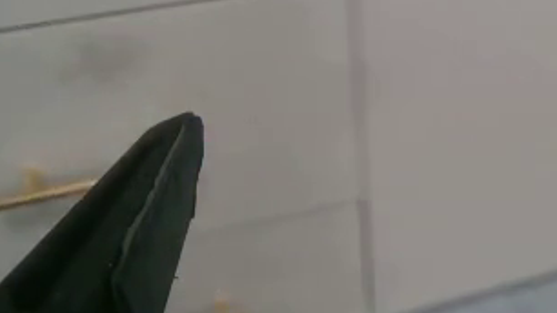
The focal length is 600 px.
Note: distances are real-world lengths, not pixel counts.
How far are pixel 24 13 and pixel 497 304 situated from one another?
0.678 metres

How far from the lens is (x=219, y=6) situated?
0.429m

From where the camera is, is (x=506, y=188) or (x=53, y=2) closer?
(x=53, y=2)

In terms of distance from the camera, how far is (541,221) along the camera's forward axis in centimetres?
71.2

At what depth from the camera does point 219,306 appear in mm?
701

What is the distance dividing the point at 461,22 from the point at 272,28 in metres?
0.158

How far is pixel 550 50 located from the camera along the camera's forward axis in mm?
512

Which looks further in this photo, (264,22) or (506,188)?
(506,188)

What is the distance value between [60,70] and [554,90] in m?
0.436

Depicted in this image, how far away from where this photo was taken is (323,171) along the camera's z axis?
0.571 metres

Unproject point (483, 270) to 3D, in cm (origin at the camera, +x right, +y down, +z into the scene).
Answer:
(27.4, 15.3, 76.3)

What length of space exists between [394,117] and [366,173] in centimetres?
7.5

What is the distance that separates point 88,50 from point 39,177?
0.438 ft

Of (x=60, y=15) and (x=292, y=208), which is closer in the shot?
(x=60, y=15)

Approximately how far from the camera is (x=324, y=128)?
20.90 inches

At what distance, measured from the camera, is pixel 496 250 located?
2.412 ft

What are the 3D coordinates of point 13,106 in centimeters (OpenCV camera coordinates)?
(-18.6, -3.6, 46.4)

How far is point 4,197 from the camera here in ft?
1.725

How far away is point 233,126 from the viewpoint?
0.511 metres

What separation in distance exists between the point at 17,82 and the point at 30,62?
0.068 feet

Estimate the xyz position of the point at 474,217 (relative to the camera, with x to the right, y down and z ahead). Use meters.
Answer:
(0.233, 0.073, 0.679)
